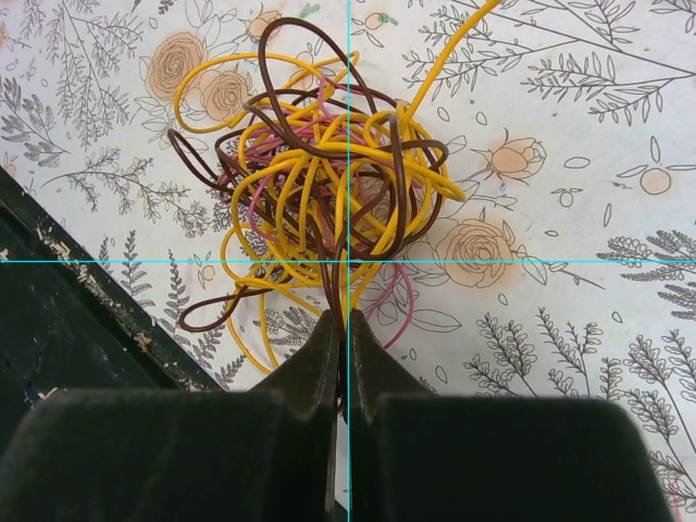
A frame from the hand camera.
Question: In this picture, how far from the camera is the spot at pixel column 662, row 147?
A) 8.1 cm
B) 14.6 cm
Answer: B)

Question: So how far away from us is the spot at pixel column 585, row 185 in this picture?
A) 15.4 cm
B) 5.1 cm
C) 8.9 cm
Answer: A)

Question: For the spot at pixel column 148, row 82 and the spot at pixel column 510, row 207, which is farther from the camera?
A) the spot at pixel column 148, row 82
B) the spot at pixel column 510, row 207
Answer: A)

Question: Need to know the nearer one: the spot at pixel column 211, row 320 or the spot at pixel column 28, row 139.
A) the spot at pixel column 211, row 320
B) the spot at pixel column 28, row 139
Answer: A)

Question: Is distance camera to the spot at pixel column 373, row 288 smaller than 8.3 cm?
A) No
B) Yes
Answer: A)

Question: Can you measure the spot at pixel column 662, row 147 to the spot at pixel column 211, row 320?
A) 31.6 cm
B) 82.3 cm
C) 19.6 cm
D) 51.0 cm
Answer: C)

